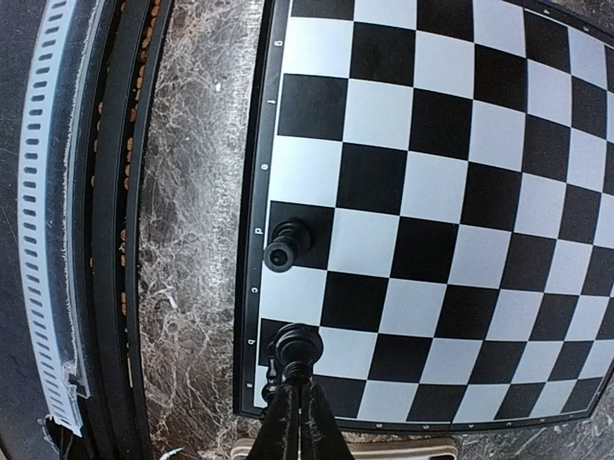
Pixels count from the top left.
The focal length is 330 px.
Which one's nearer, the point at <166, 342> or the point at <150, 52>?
The point at <150, 52>
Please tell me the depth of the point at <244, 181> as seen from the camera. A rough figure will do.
16cm
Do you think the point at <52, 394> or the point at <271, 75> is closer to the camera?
The point at <271, 75>
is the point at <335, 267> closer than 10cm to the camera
No
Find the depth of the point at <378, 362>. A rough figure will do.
17cm
